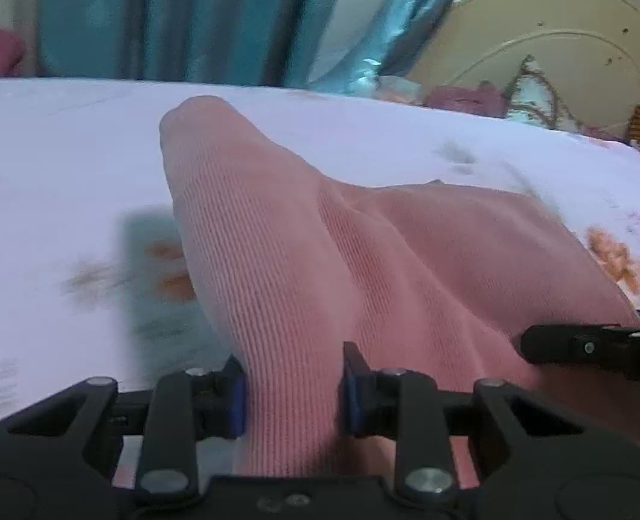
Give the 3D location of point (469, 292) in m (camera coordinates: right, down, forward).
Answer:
(0.072, 0.016, 0.207)

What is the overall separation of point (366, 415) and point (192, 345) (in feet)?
0.557

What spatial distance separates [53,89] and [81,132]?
100mm

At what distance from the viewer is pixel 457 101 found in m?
1.415

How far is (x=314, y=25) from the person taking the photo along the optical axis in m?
1.139

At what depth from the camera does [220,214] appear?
0.159 meters

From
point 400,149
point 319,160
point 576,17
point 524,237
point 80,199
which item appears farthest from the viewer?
point 576,17

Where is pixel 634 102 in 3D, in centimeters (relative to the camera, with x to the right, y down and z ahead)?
(145.8, -70.3, 160.3)

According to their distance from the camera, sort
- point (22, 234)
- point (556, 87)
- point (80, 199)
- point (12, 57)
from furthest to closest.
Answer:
1. point (556, 87)
2. point (12, 57)
3. point (80, 199)
4. point (22, 234)

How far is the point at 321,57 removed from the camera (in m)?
1.290

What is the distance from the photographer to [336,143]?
451 mm

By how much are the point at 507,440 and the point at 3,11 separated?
147.3cm

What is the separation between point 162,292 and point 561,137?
711mm

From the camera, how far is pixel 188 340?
9.90 inches

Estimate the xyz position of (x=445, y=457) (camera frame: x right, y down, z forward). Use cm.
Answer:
(2.1, 3.3, 6.8)

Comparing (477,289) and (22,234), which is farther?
(22,234)

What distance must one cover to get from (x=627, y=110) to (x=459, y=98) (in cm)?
96.6

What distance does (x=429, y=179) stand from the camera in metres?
0.453

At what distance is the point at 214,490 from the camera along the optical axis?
6.1cm

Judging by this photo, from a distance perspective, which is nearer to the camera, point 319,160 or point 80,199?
point 80,199

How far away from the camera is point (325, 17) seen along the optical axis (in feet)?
3.698

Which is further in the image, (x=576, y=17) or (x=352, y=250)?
(x=576, y=17)

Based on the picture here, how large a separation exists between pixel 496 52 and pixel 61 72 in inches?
55.40
